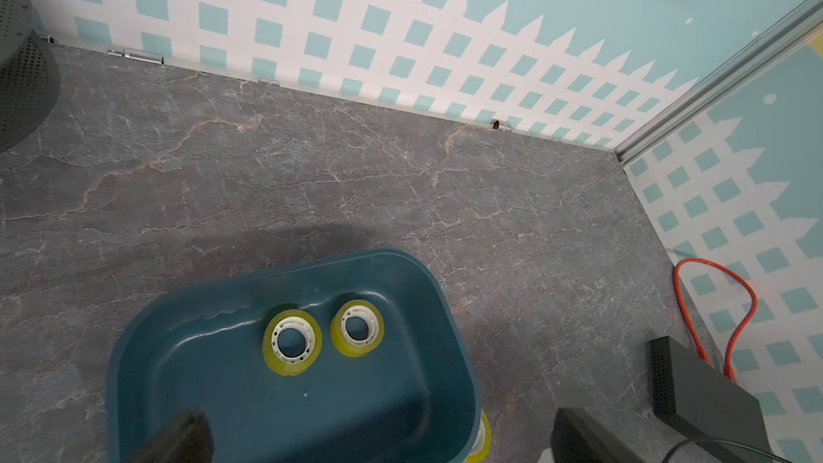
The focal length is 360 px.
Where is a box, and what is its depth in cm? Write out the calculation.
Pixel: (134, 362)
Edge pixels: (106, 451), (475, 375)
Apparent size = sqrt((475 - 106)^2 + (451 - 375)^2) = 377 px
True size ≈ 25.0 cm
Distance from the camera = focal length * true size / apparent size = 360 * 25.0 / 377 = 23.9 cm
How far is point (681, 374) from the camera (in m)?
0.454
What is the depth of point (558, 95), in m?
0.598
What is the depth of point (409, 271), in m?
0.332
